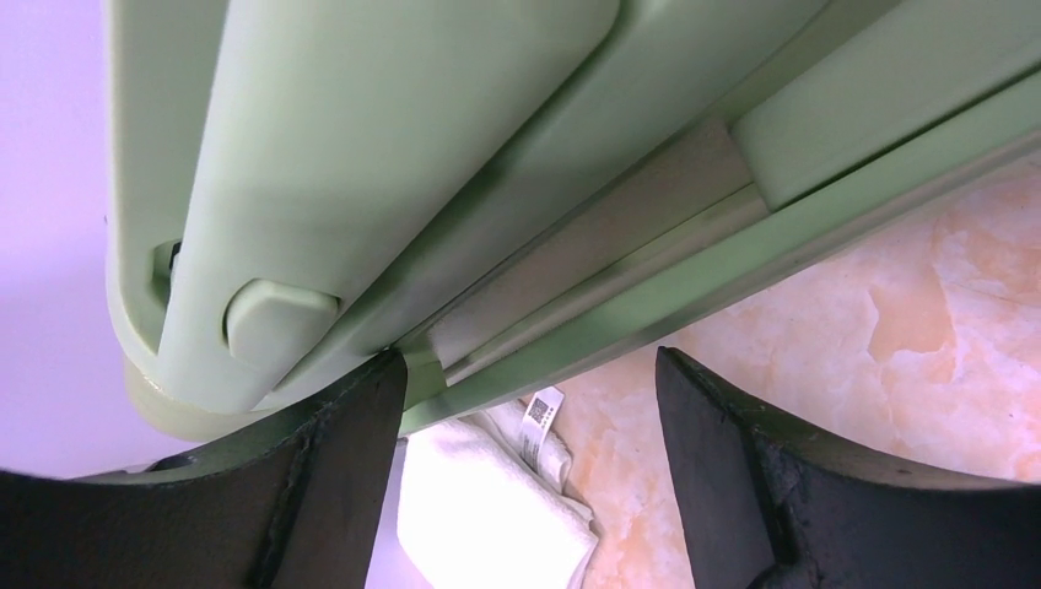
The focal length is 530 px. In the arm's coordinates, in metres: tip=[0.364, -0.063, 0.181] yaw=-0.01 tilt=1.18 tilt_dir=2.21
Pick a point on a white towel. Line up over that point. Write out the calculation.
White towel: pixel (492, 533)
Where the gripper would land: (529, 363)
Gap right in the image ≈ -0.206 m
Gap up in the image ≈ -0.165 m
Image right, in the arm's axes = (cos(yaw), sin(yaw)) = (cos(-0.01), sin(-0.01)) = (1.000, -0.010)
Image up, in the arm's axes = (-sin(yaw), cos(yaw)) = (0.010, 1.000)
Move = gap right · image right + gap up · image up = -0.206 · (1.000, -0.010) + (-0.165) · (0.010, 1.000) = (-0.208, -0.163) m
Target = tip + move = (0.364, -0.063) + (-0.208, -0.163) = (0.156, -0.226) m
Distance to move = √((-0.208)² + (-0.163)²) = 0.264 m
Lined up to begin with (within 0.02 m)? 0.264 ≥ 0.02, so no
